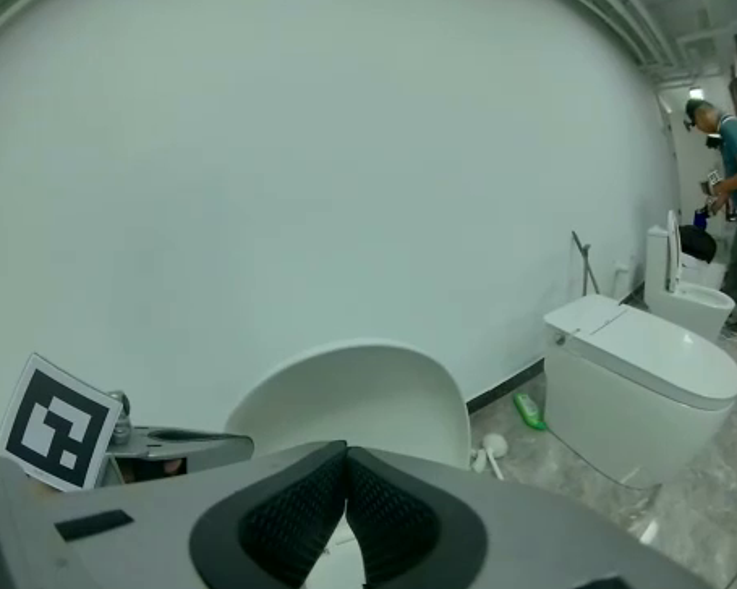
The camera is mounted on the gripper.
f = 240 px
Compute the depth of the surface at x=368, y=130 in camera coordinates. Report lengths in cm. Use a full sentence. From the viewpoint of this photo, the surface at x=368, y=130 is 70.1 cm away.
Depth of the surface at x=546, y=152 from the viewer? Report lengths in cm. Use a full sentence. In this image, the depth of the surface at x=546, y=152 is roughly 96.5 cm.
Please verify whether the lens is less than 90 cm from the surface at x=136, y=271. yes
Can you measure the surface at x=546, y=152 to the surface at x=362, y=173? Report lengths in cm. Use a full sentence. The distance separating the surface at x=546, y=152 and the surface at x=362, y=173 is roughly 94.8 cm.
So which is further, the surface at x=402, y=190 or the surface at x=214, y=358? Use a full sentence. Of the surface at x=402, y=190 and the surface at x=214, y=358, the camera is farther from the surface at x=402, y=190.
